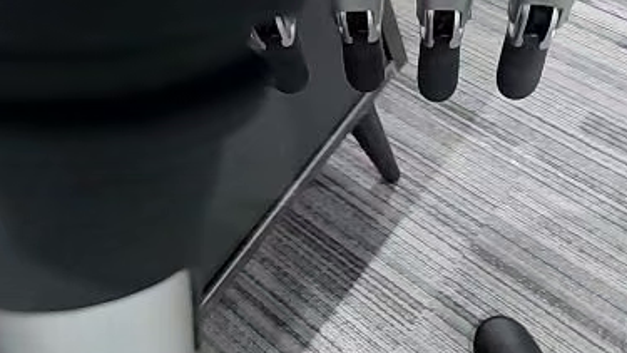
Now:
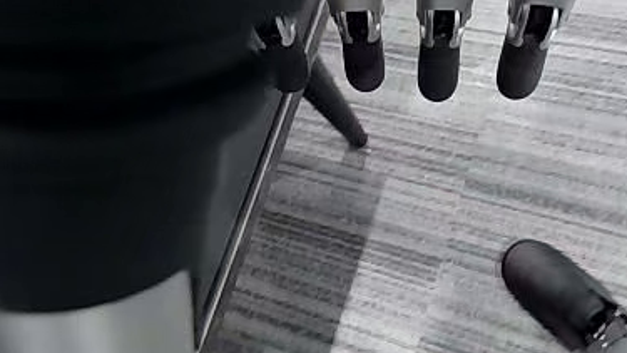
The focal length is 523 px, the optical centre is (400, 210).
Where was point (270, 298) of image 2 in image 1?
[267, 288]
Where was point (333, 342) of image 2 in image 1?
[307, 346]
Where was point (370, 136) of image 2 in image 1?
[402, 175]
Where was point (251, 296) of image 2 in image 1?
[253, 281]
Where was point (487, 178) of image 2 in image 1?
[491, 248]
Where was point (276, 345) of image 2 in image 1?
[259, 331]
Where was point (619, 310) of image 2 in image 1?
out of view
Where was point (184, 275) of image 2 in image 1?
on the gripper
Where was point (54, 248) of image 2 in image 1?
on the gripper
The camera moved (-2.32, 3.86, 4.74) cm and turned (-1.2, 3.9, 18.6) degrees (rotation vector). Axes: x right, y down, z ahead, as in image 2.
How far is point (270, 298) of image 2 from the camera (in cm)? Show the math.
Same point in image 1: (267, 288)
Lens distortion: small
Corrected for the turn = (267, 288) rotated by (1.2, -3.9, -18.6) degrees = (260, 323)
Shift in y = 323 - 298 = 25 px
Pixels from centre = 323 - 210 = 113 px
Depth = (focal length × move down - pixels from centre × move ahead) / shift = (523 × 3.86 - 113 × 4.74) / 25 = (2018.78 - 535.62) / 25 = 1483.16 / 25 = 59.3 cm
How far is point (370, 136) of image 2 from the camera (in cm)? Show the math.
Same point in image 1: (402, 175)
Lens distortion: small
Corrected for the turn = (402, 175) rotated by (1.2, -3.9, -18.6) degrees = (354, 171)
Shift in y = 171 - 136 = 35 px
Pixels from centre = 171 - 210 = -39 px
Depth = (focal length × move down - pixels from centre × move ahead) / shift = (523 × 3.86 - (-39) × 4.74) / 35 = (2018.78 - (-184.86)) / 35 = 2203.64 / 35 = 63.0 cm
